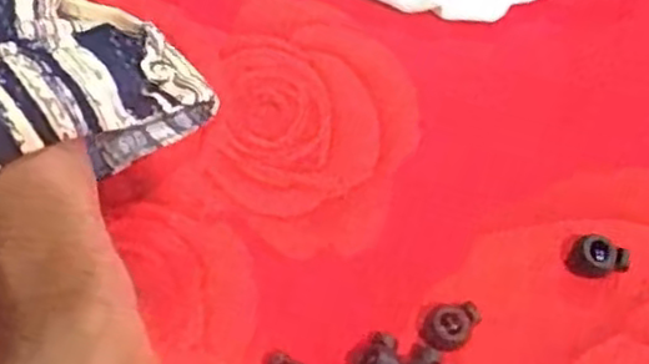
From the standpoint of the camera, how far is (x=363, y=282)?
283mm

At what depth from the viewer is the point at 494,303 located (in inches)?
11.04

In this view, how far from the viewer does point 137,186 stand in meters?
0.294

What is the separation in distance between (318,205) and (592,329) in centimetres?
10.6

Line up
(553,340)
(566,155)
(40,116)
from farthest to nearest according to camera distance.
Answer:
(566,155), (553,340), (40,116)

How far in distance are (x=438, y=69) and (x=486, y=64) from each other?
19 millimetres

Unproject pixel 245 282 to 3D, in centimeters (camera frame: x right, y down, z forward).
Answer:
(-2.8, 3.5, 28.0)

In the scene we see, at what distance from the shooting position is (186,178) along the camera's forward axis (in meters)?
0.296

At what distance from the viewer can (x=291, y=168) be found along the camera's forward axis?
300 mm

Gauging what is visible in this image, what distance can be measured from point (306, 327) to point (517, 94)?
12.3 cm

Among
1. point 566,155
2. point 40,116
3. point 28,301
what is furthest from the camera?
point 566,155

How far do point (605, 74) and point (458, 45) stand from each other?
60 millimetres

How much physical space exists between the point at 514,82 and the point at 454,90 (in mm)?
24

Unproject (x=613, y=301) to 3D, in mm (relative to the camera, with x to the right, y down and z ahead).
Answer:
(102, 42, 280)

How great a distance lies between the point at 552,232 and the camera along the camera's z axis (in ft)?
0.956

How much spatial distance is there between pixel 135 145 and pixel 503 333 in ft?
0.485

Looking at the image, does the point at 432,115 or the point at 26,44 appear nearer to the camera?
the point at 26,44

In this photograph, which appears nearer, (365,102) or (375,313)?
(375,313)

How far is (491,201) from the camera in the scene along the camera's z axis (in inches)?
11.66

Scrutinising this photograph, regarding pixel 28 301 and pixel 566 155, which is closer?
pixel 28 301

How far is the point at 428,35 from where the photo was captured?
1.067 feet

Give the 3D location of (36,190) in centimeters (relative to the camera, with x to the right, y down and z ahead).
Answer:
(-8.5, 0.2, 23.9)

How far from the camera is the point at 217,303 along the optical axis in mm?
276
